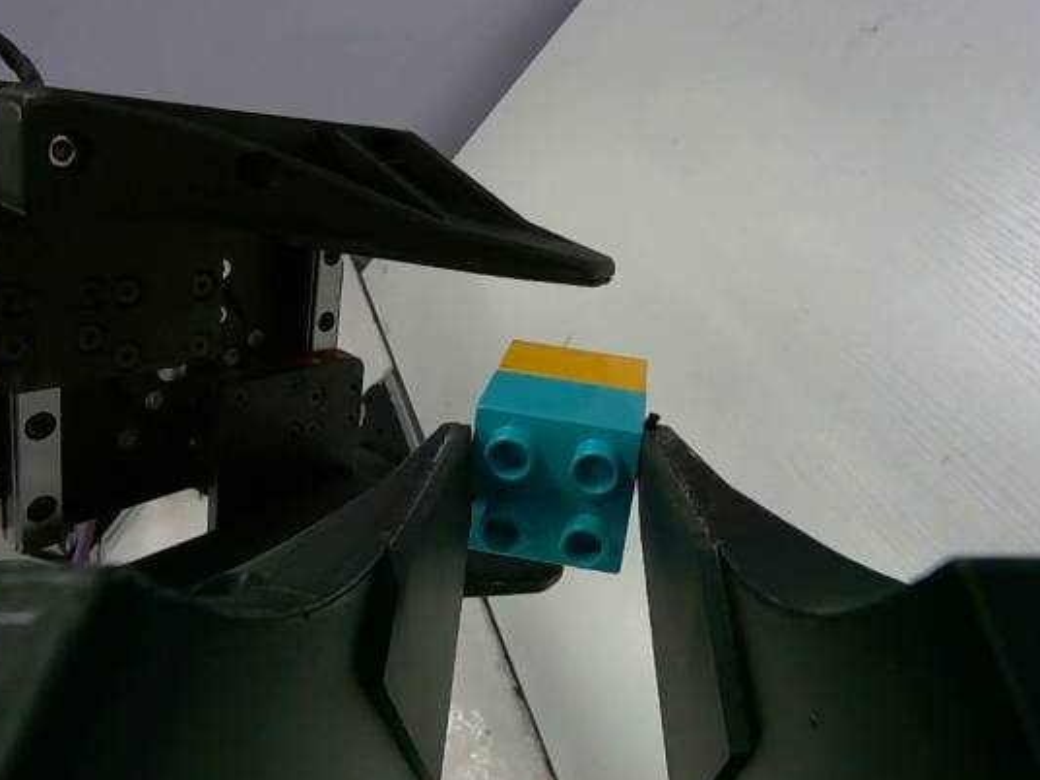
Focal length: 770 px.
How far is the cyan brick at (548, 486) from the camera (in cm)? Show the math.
Actual span ≈ 3.3 cm
Opposite edges: (537, 559), (566, 381)
Apparent span = sqrt((566 - 537)^2 + (559 - 381)^2) = 180 px
Distance from the camera = focal length * actual span / apparent span = 770 * 3.3 / 180 = 14.1 cm
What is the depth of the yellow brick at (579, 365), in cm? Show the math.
Actual span ≈ 3.0 cm
Opposite edges: (504, 354), (646, 376)
Apparent span = sqrt((646 - 504)^2 + (376 - 354)^2) = 144 px
Distance from the camera = focal length * actual span / apparent span = 770 * 3.0 / 144 = 16.0 cm
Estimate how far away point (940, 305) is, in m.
0.363
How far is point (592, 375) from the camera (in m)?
0.154
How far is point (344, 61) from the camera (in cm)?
67.6
